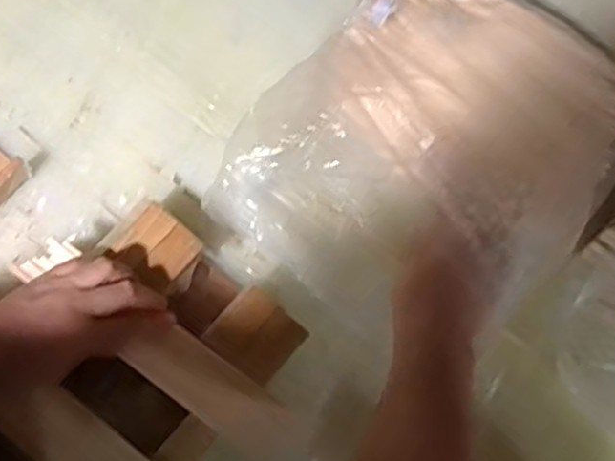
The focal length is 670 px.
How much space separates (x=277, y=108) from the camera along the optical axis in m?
0.63

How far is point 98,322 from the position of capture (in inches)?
18.27

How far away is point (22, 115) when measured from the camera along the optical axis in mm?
608

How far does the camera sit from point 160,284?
532 millimetres

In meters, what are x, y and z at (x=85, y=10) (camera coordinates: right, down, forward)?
(-0.224, -0.222, 0.645)

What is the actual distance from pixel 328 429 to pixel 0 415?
0.869 ft

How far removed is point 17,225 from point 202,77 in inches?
9.03

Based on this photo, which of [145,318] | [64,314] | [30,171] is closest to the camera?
[64,314]

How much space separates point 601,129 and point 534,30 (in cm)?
9.9

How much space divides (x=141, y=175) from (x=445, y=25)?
29.4 cm

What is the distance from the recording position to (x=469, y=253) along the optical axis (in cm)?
51.2

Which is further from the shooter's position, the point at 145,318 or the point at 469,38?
the point at 469,38

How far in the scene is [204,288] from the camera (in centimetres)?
58.7

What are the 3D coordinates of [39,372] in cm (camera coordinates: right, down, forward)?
(-18.9, 10.1, 44.9)

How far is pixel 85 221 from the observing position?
0.59m

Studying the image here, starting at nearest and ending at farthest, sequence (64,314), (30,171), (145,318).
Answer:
(64,314) < (145,318) < (30,171)

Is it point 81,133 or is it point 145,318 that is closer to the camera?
point 145,318

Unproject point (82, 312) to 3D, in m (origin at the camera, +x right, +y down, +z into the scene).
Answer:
(-0.159, 0.058, 0.454)

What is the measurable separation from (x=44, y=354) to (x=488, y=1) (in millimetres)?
464

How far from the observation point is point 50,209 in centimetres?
58.7

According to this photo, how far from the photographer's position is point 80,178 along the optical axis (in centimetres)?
60.3

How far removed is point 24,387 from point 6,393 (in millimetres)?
13
